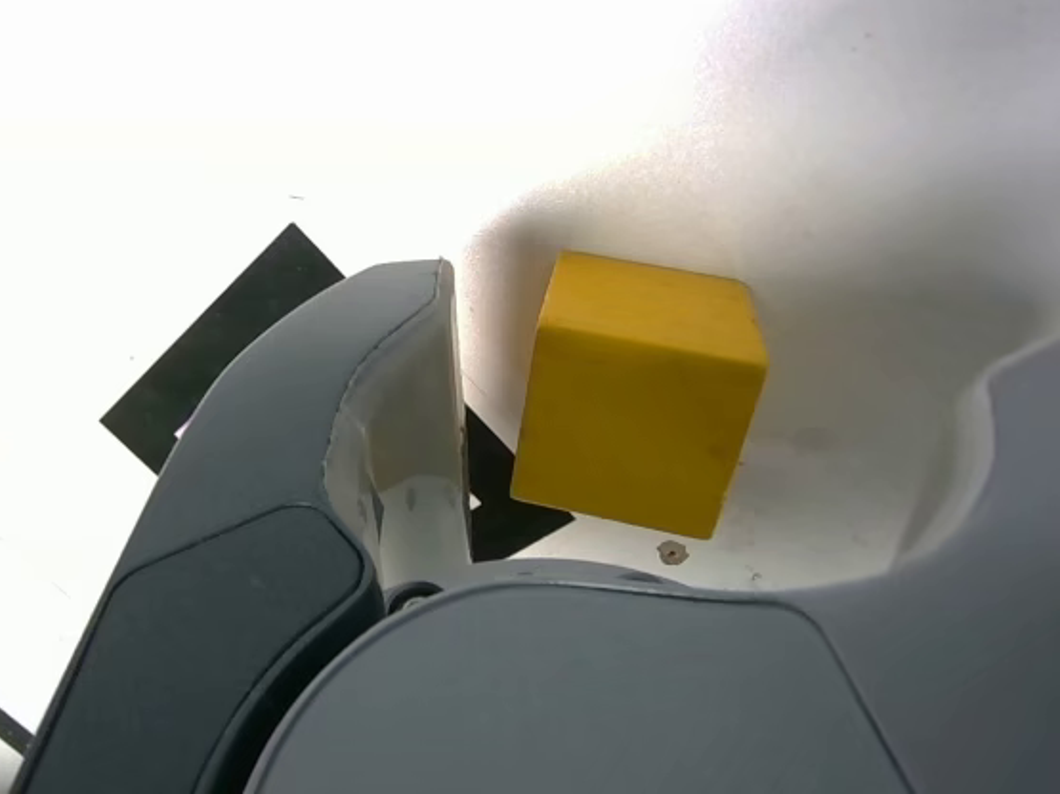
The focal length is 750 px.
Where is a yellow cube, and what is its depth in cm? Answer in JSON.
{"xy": [650, 355], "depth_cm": 13.0}
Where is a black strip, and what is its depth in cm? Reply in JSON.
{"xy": [4, 735], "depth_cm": 32.2}
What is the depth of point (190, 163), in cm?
18.1
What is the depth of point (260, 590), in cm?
6.7
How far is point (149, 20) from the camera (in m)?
0.168
